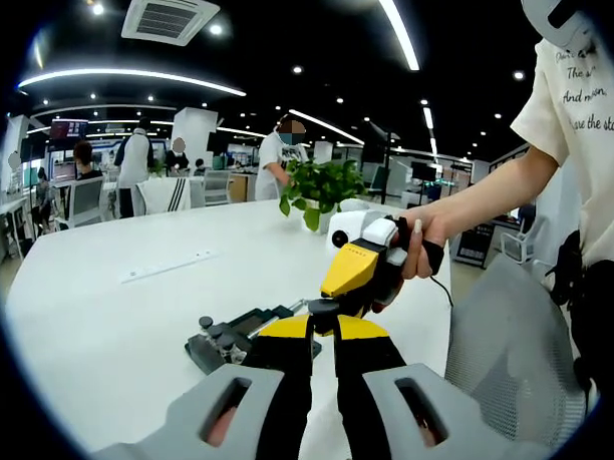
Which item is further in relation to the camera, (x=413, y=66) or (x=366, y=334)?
(x=413, y=66)

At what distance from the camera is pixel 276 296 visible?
16.03 inches

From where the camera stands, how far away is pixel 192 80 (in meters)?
2.62

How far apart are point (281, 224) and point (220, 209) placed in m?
0.42

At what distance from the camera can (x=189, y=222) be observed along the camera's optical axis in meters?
0.81

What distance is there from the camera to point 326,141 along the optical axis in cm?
505.6

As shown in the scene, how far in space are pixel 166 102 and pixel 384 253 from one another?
18.974 feet

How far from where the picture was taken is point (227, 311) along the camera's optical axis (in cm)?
33.9

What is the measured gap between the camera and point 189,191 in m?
1.05

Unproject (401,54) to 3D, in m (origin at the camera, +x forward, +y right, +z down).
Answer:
(1.986, 1.290, -2.463)

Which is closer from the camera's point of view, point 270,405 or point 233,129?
point 270,405

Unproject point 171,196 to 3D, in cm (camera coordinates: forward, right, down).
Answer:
(94.8, -72.1, -16.9)

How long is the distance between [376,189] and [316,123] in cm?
365.4

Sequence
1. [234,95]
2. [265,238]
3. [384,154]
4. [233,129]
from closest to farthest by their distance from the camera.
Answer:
[265,238] → [384,154] → [234,95] → [233,129]

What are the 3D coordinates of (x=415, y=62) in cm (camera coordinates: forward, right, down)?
(195.5, 146.8, -231.8)

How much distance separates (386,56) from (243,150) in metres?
4.28

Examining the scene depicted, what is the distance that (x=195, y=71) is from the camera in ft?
8.58

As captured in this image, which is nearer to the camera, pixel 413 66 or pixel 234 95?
pixel 413 66

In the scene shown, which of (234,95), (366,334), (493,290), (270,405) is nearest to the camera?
(270,405)

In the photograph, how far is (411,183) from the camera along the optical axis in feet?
15.63

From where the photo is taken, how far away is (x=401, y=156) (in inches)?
205.60

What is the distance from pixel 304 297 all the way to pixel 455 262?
9.553 ft

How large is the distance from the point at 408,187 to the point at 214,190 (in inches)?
173.58
